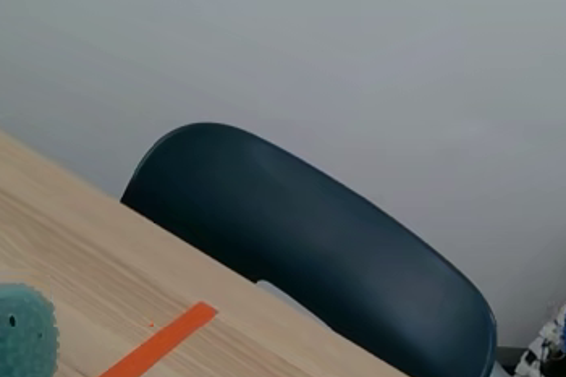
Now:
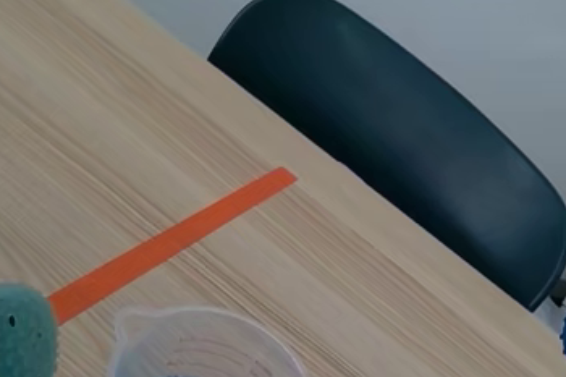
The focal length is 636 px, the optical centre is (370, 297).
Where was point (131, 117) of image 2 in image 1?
[41, 274]
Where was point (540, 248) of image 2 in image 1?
[468, 345]
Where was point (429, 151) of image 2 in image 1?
[348, 263]
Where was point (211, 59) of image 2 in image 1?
[123, 200]
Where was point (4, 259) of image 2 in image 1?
out of view
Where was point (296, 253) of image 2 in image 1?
out of view
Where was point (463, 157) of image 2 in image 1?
[382, 265]
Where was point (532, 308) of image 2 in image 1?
out of view
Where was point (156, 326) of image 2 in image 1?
out of view
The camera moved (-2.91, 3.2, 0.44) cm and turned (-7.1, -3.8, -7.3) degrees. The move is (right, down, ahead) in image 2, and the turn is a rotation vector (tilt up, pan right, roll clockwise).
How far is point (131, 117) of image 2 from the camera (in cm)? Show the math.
Same point in image 1: (41, 274)
Lens distortion: small
Corrected for the turn = (41, 274) rotated by (7.1, 3.8, 7.3) degrees = (98, 158)
Disparity in y = 158 - 117 = 41 px
Pixels from centre = 158 - 297 = -139 px
Depth = (focal length × move down - pixels from centre × move ahead) / disparity = (636 × 3.2 - (-139) × 0.44) / 41 = (2035.2 - (-61.16)) / 41 = 2096.36 / 41 = 51.1 cm
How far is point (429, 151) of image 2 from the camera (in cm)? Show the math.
Same point in image 1: (348, 263)
Lens distortion: small
Corrected for the turn = (348, 263) rotated by (7.1, 3.8, 7.3) degrees = (400, 183)
Disparity in y = 183 - 151 = 32 px
Pixels from centre = 183 - 297 = -114 px
Depth = (focal length × move down - pixels from centre × move ahead) / disparity = (636 × 3.2 - (-114) × 0.44) / 32 = (2035.2 - (-50.16)) / 32 = 2085.36 / 32 = 65.2 cm
